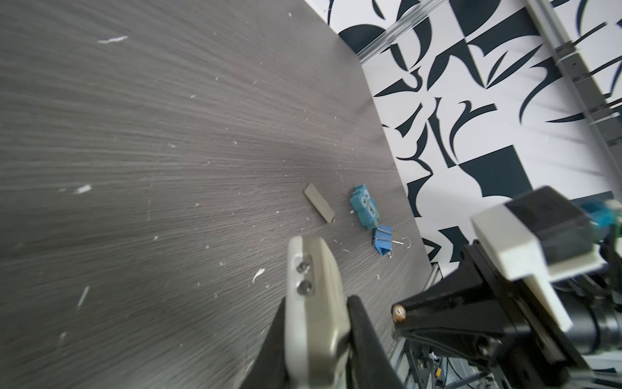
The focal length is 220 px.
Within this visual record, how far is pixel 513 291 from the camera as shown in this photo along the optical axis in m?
0.164

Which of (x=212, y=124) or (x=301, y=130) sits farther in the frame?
(x=301, y=130)

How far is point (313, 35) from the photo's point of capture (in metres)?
0.499

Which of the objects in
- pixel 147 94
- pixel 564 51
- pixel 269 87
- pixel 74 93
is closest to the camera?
pixel 74 93

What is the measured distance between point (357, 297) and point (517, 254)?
0.338 ft

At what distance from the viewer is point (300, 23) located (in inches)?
18.38

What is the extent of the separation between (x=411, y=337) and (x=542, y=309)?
3.70 inches

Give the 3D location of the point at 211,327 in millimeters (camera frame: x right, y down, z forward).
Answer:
(-79, 98, 161)

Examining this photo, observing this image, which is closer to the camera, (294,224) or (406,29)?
(294,224)

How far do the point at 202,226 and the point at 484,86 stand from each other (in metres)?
0.778

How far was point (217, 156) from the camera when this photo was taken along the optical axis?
0.210m

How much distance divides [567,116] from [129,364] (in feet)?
2.809

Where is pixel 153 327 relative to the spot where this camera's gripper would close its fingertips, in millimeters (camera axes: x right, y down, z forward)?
(-103, 32, 42)

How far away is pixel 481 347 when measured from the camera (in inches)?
6.86

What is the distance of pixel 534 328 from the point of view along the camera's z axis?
0.493 ft

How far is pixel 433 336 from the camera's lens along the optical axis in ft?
0.611

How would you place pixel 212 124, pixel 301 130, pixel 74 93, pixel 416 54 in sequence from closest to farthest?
pixel 74 93 < pixel 212 124 < pixel 301 130 < pixel 416 54

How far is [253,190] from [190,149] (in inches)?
2.65

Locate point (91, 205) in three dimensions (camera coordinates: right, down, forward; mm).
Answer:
(-138, 11, 132)

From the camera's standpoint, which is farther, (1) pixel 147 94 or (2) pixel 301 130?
(2) pixel 301 130

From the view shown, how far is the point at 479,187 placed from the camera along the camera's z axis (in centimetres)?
62.9

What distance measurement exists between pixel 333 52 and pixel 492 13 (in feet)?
1.530

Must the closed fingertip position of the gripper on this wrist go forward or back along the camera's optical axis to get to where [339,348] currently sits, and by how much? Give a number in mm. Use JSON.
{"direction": "back", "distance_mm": 35}

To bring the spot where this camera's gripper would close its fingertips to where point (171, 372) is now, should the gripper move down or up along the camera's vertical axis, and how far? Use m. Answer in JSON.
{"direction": "down", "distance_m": 0.058}

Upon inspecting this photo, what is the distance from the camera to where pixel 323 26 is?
577mm

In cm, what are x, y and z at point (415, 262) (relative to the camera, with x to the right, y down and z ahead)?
(24.1, 18.0, 54.5)

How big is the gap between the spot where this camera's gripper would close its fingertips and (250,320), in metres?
0.120
